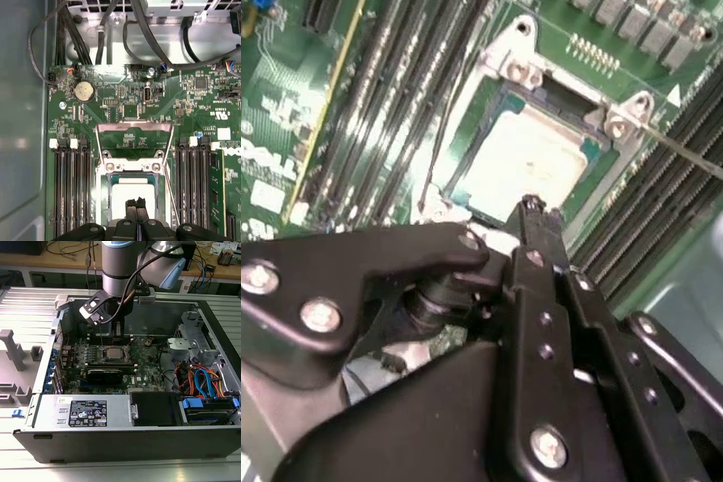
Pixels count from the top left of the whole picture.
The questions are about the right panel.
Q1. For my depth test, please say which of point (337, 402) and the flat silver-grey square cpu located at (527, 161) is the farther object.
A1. flat silver-grey square cpu located at (527, 161)

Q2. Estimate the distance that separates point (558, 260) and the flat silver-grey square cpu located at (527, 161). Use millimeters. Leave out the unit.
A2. 61

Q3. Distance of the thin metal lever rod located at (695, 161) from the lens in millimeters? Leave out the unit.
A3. 183

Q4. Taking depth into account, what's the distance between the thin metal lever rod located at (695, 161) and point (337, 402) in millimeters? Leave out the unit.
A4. 169

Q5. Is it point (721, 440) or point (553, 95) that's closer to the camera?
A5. point (721, 440)

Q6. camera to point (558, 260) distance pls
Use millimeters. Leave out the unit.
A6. 137

